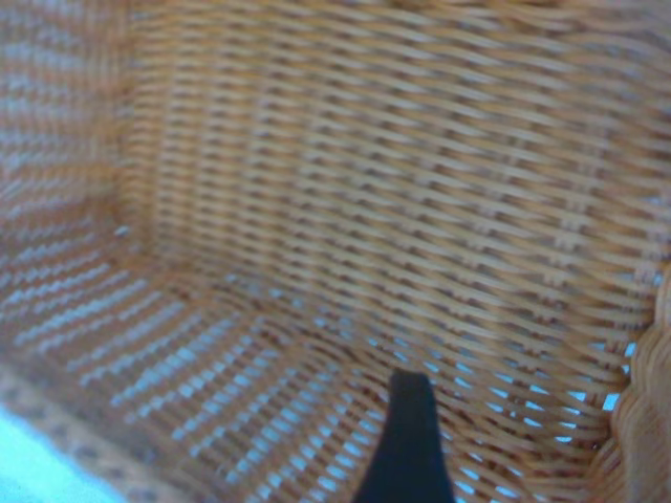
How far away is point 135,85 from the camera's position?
10.96 inches

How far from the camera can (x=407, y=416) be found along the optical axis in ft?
0.34

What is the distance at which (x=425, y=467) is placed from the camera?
0.298 ft
